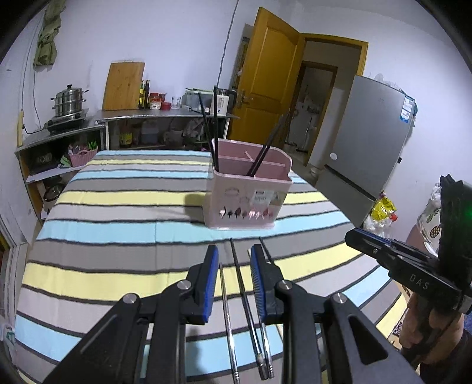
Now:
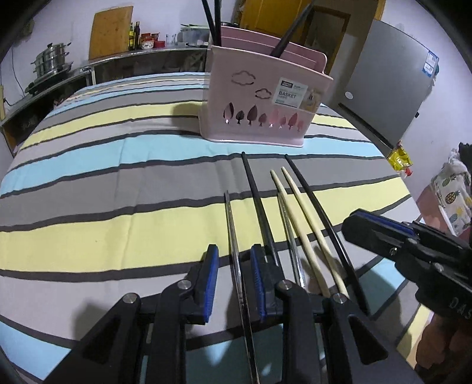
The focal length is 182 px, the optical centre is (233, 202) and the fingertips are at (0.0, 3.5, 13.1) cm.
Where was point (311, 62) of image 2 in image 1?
[279, 167]
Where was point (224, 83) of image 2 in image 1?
[220, 195]
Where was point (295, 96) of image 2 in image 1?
[266, 198]
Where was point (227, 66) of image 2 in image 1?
[221, 186]
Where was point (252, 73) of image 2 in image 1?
[237, 189]
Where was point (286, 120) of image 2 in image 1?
[260, 213]
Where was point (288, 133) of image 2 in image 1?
[262, 221]
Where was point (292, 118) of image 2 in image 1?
[264, 212]
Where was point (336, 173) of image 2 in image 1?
[295, 245]
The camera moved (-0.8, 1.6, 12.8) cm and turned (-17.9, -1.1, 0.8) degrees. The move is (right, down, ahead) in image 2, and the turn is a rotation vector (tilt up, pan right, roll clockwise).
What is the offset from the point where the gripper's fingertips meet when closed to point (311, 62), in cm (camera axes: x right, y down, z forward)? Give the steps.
Same point in image 1: (279, 167)
Lens distortion: too large to triangulate
Depth ≈ 17.1 cm
Right of the camera ≈ 10.4 cm
Down from the camera ≈ -18.6 cm
From the fingertips = (right, down, depth) - fingertips = (10.4, -18.6, 17.1) - (0.0, 3.5, 13.1) = (10.4, -22.1, 4.0) cm
Between the fingers? no
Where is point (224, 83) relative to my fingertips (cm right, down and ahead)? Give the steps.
Same point in image 1: (220, 195)
Lens distortion: too large to triangulate
Depth ≈ 15.2 cm
Right of the camera ≈ -0.9 cm
Down from the camera ≈ -11.8 cm
From the fingertips = (right, down, depth) - fingertips = (-0.9, -11.8, 15.2) - (0.0, 3.5, 13.1) = (-0.9, -15.3, 2.1) cm
Between the fingers? no
